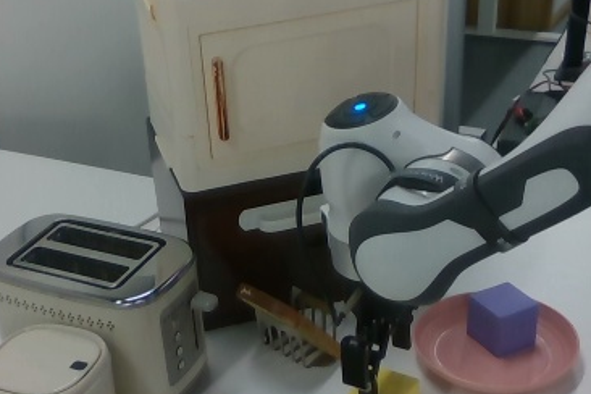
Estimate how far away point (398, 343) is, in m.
1.138
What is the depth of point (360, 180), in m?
0.902
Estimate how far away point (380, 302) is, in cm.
99.9
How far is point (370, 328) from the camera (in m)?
1.023
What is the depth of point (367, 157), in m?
0.888
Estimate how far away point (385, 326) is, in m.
1.040
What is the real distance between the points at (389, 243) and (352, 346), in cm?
22.6
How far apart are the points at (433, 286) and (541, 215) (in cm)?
11.8
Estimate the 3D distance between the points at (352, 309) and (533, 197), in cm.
32.5
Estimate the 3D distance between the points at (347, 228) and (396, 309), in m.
0.116
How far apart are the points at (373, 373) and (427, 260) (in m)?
0.273
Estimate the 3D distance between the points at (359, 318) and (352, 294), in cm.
3.1
